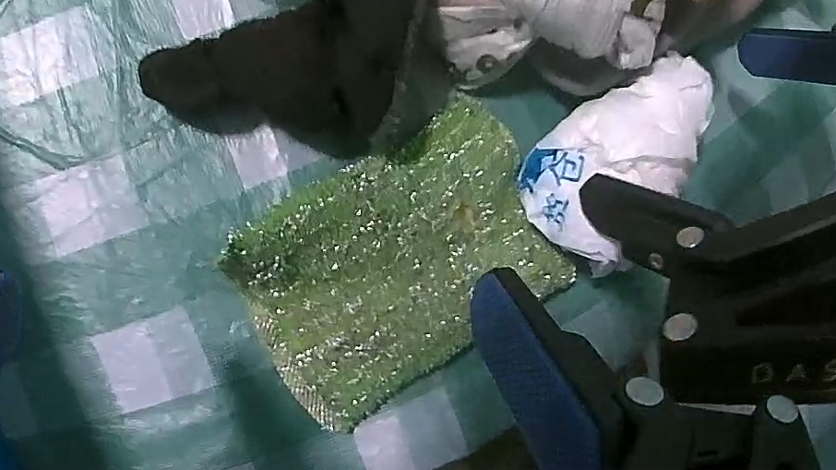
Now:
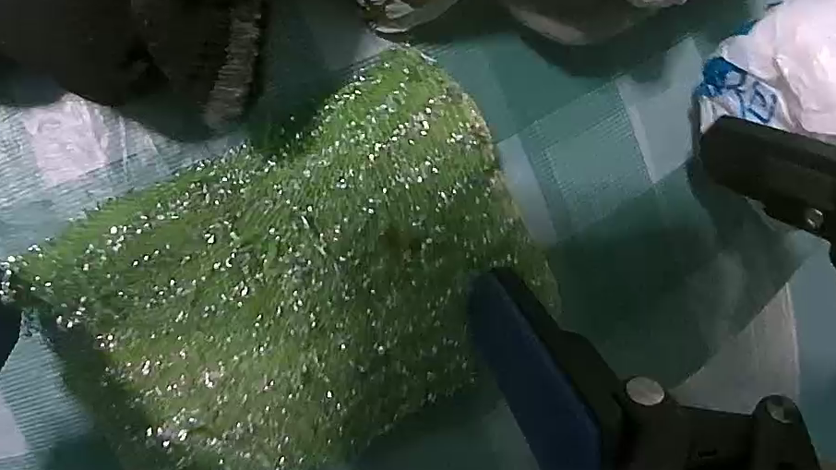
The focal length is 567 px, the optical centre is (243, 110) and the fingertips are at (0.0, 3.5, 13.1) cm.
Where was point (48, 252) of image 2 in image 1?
[256, 226]
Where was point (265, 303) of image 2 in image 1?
[389, 253]
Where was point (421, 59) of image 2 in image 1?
[476, 104]
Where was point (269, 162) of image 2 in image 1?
[388, 166]
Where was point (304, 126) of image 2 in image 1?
[407, 143]
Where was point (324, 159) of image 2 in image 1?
[421, 163]
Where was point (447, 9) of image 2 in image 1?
[503, 74]
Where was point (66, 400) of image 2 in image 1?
[249, 338]
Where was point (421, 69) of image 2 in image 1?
[475, 110]
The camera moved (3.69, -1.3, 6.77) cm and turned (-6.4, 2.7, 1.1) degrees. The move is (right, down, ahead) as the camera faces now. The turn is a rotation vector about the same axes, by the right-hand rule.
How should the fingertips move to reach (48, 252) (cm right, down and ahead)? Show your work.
Match in image 1: (256, 226)
Lens distortion: small
With the camera's turn undone = (256, 226) rotated by (6.4, -2.7, -1.1) degrees = (231, 161)
Parallax in x = 231 - 48 = 183 px
Pixels from centre = 231 - 243 = -12 px
Depth = (focal length * move right - pixels from centre * move ahead) / parallax = (567 * 3.69 - (-12) * 6.77) / 183 = (2092.23 - (-81.24)) / 183 = 2173.47 / 183 = 11.9 cm
Right of the camera ≈ -4.4 cm
Down from the camera ≈ 3.2 cm
Offset = (right, down, depth) - fingertips = (-4.4, 3.2, 11.9) - (0.0, 3.5, 13.1) = (-4.4, -0.3, -1.2) cm
Between the fingers? maybe
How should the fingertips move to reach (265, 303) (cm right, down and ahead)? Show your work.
Match in image 1: (389, 253)
Lens distortion: small
With the camera's turn undone = (389, 253) rotated by (6.4, -2.7, -1.1) degrees = (360, 184)
Parallax in y = 184 - 303 = -119 px
Pixels from centre = 184 - 110 = 74 px
Depth = (focal length * move down - pixels from centre * move ahead) / parallax = (567 * (-1.3) - 74 * 6.77) / (-119) = (-737.1 - 500.98) / (-119) = -1238.08 / (-119) = 10.4 cm
Right of the camera ≈ 0.4 cm
Down from the camera ≈ 3.7 cm
Offset = (right, down, depth) - fingertips = (0.4, 3.7, 10.4) - (0.0, 3.5, 13.1) = (0.4, 0.2, -2.7) cm
Between the fingers? maybe
